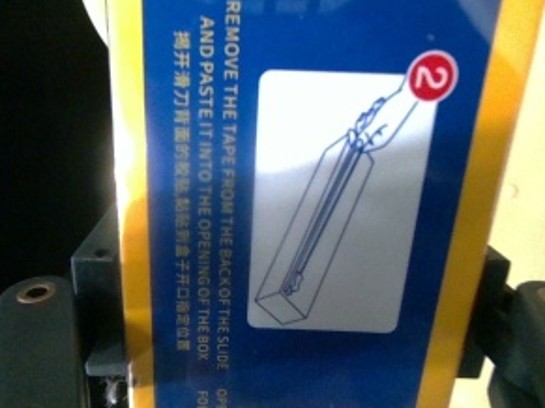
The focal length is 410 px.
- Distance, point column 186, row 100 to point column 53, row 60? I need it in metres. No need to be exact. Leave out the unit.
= 0.68
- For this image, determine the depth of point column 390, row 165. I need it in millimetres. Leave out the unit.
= 65
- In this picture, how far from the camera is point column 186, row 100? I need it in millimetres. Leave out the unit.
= 60
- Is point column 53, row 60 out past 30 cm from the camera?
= Yep
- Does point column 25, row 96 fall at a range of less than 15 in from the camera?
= Nope
